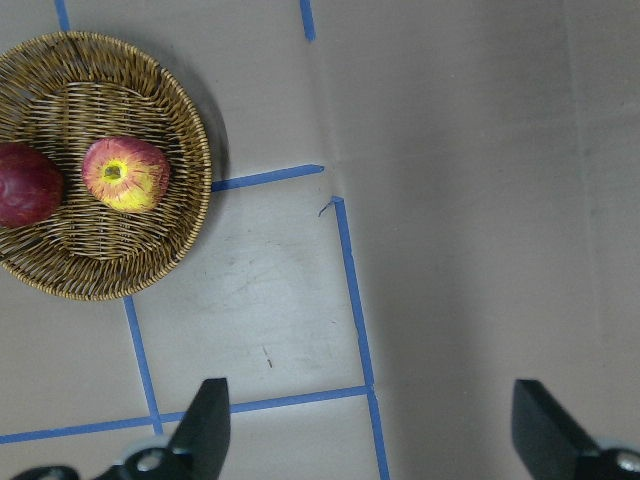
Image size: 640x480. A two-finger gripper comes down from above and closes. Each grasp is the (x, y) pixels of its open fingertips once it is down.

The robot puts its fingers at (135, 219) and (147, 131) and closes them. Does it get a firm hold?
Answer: Yes

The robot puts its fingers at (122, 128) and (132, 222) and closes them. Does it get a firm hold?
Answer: Yes

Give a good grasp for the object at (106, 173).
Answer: [[127, 126], [134, 223]]

